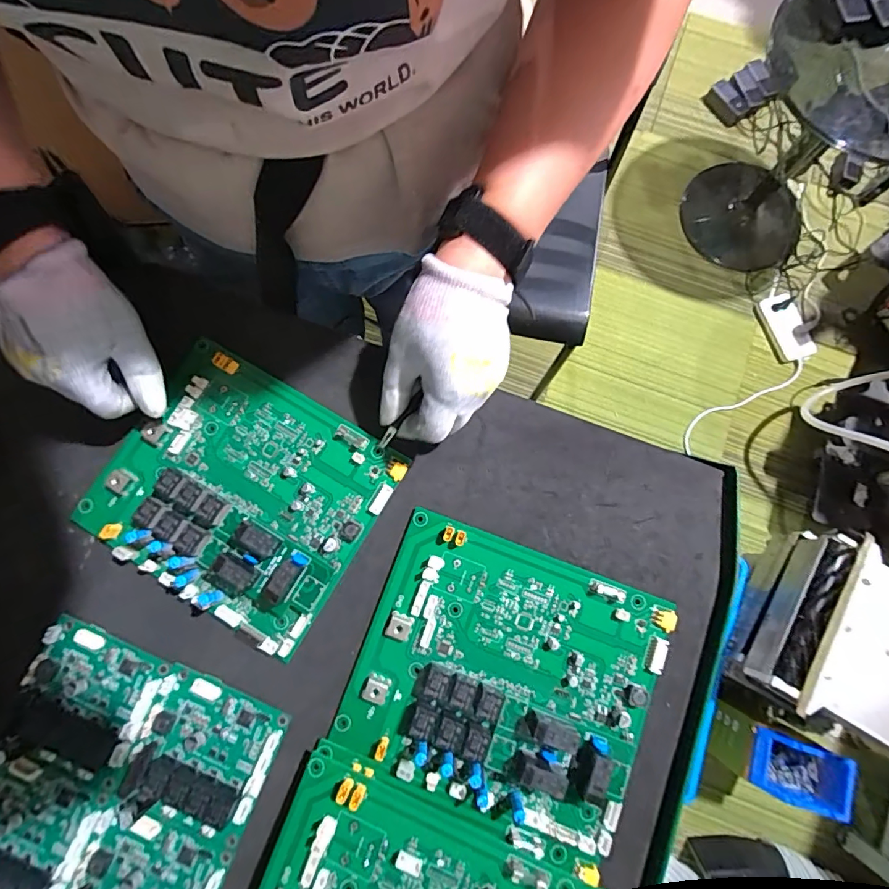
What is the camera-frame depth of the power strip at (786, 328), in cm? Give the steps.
Edges: (785, 293), (785, 363)
Actual size across the view ~ 19.9 cm
Size in pixels = 363 - 293 = 70 px
Focal length ~ 460 px
Depth = focal length * actual size / size in pixels = 460 * 19.9 / 70 = 130.8 cm
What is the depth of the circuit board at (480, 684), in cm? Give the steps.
Edges: (365, 635), (640, 739)
Actual size across the view ~ 20.3 cm
Size in pixels = sqrt((640 - 365)**2 + (739 - 635)**2) = 294 px
Depth = focal length * actual size / size in pixels = 460 * 20.3 / 294 = 31.8 cm
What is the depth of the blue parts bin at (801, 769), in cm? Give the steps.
Edges: (749, 756), (854, 795)
Actual size across the view ~ 21.2 cm
Size in pixels = sqrt((854 - 749)**2 + (795 - 756)**2) = 112 px
Depth = focal length * actual size / size in pixels = 460 * 21.2 / 112 = 87.1 cm
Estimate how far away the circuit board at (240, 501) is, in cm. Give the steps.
Edges: (125, 437), (344, 573)
Actual size across the view ~ 19.3 cm
Size in pixels = sqrt((344 - 125)**2 + (573 - 437)**2) = 258 px
Depth = focal length * actual size / size in pixels = 460 * 19.3 / 258 = 34.4 cm
